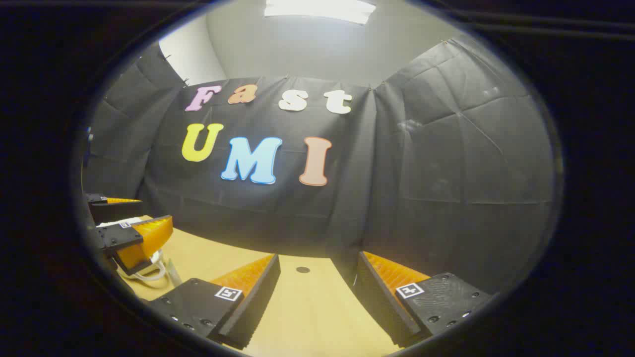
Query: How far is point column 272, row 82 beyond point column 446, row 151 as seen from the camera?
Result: 422 mm
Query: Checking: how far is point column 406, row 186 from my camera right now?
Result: 628 mm
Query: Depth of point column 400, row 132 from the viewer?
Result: 705 mm
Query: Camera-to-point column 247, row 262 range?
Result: 504 mm
